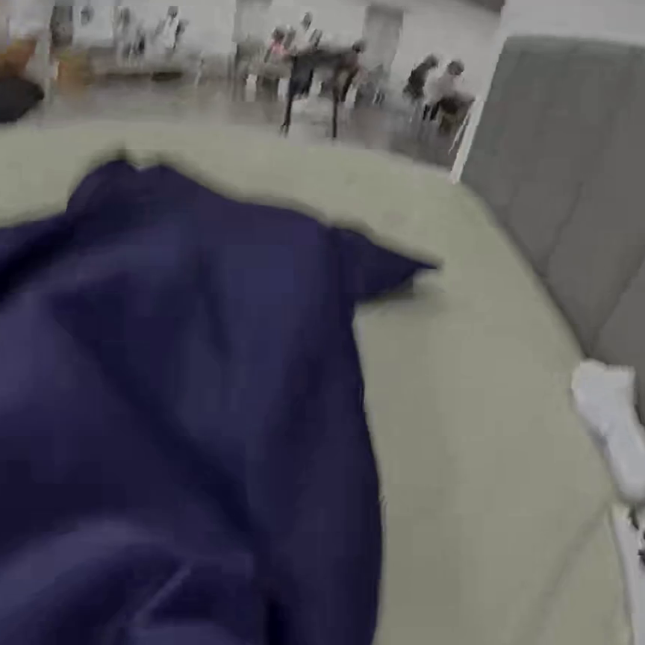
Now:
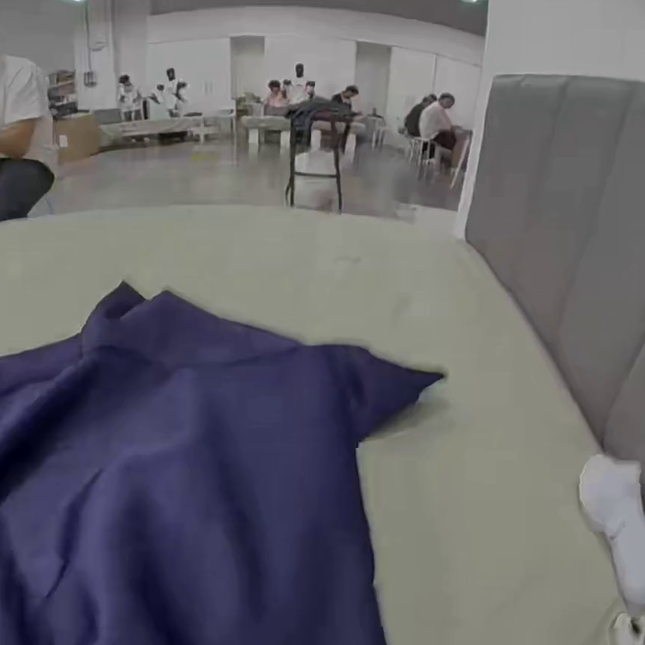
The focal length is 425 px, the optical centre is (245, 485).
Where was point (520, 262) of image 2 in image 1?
[516, 198]
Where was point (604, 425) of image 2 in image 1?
[595, 341]
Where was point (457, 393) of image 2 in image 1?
[452, 287]
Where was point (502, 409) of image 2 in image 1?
[493, 312]
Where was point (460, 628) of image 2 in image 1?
[459, 490]
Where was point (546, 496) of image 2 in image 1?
[538, 390]
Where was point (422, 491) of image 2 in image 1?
[416, 362]
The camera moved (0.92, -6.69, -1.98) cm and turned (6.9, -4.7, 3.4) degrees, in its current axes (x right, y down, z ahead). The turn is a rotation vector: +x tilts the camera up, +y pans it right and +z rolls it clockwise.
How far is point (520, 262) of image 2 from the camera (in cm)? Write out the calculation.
Same point in image 1: (516, 198)
Lens distortion: too large to triangulate
Estimated depth ≈ 49.4 cm
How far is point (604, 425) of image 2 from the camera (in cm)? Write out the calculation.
Same point in image 1: (595, 341)
Lens distortion: too large to triangulate
Estimated depth ≈ 33.0 cm
